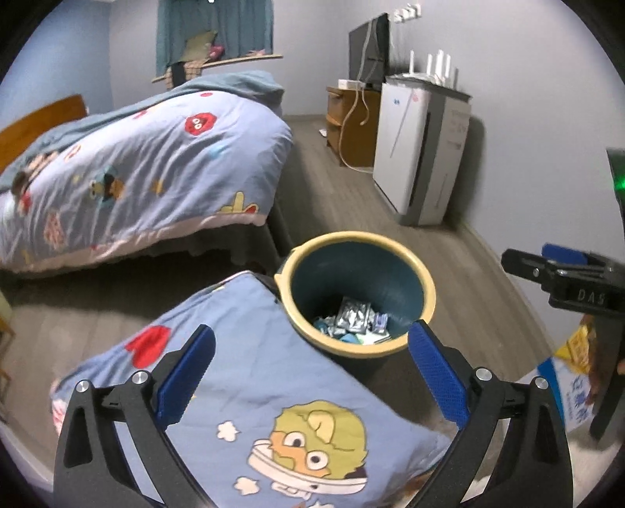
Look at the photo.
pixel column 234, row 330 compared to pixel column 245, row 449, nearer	Pixel column 245, row 449.
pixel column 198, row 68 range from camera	190 centimeters.
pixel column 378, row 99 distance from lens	112 centimeters.
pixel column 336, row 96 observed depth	123 centimeters.
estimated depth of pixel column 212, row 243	59 centimeters.
